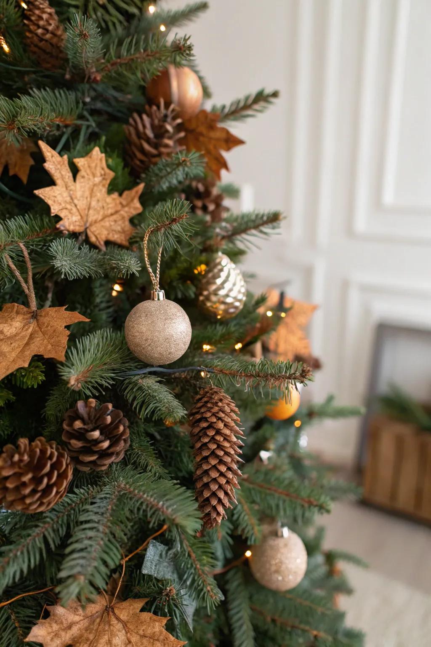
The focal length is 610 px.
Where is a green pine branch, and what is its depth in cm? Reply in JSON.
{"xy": [258, 372], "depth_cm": 52.9}
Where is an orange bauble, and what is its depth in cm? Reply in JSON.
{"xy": [177, 90], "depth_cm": 66.7}
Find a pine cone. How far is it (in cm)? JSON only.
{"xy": [215, 452], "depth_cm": 51.6}
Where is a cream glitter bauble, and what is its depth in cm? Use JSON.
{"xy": [158, 330], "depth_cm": 52.6}
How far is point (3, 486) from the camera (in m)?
0.476
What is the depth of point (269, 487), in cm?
68.3
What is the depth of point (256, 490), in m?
0.682
